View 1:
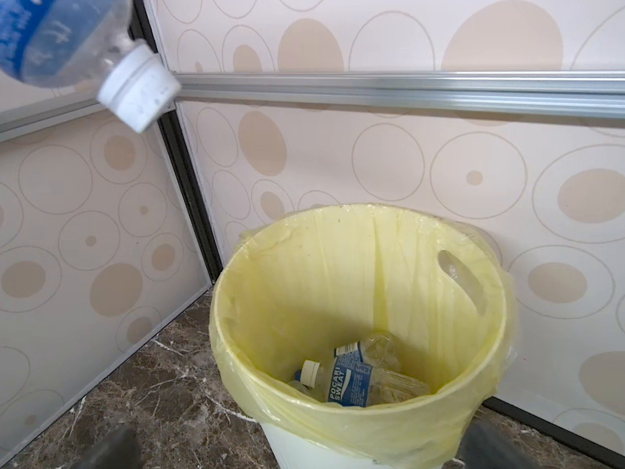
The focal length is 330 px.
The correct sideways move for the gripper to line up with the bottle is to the left.
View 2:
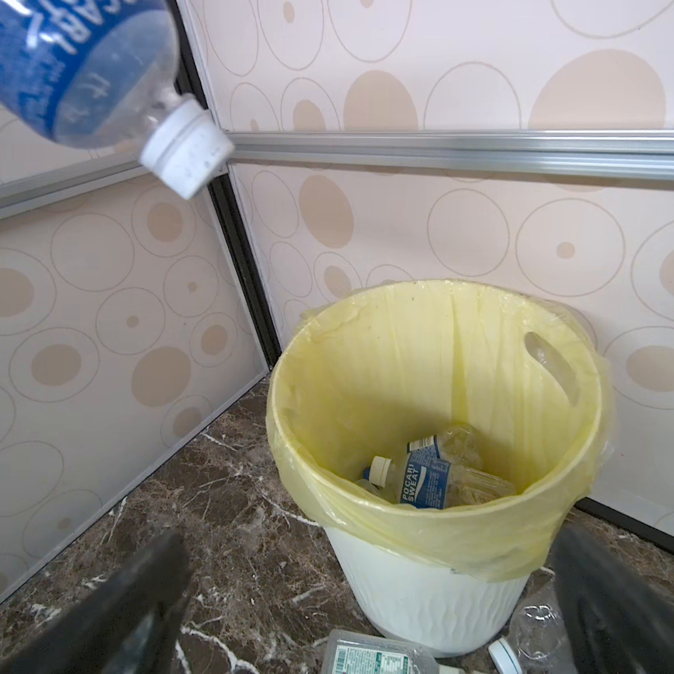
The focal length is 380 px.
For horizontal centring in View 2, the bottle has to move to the right.
